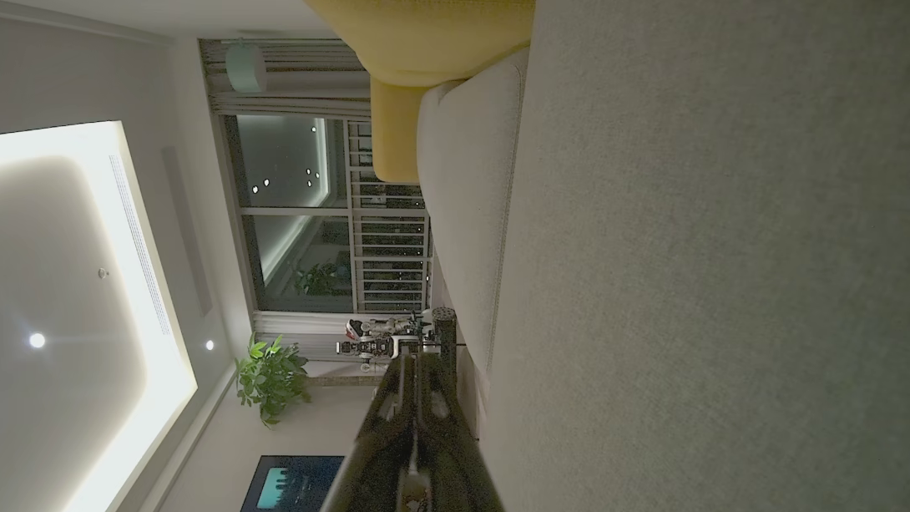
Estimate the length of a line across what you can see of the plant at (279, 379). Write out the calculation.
Actual span: about 62.5 cm
Edges: (238, 384), (305, 377)
Apparent span = sqrt((305 - 238)^2 + (384 - 377)^2) = 67 px
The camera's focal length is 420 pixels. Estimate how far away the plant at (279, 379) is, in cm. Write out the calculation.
Distance = focal length * actual span / apparent span = 420 * 62.5 / 67 = 391.8 cm
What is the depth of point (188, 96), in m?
3.31
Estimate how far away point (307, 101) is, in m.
3.40
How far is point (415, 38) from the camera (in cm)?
58.5
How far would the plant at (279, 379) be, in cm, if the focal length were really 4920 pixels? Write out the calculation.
Distance = focal length * actual span / apparent span = 4920 * 62.5 / 67 = 4589.6 cm
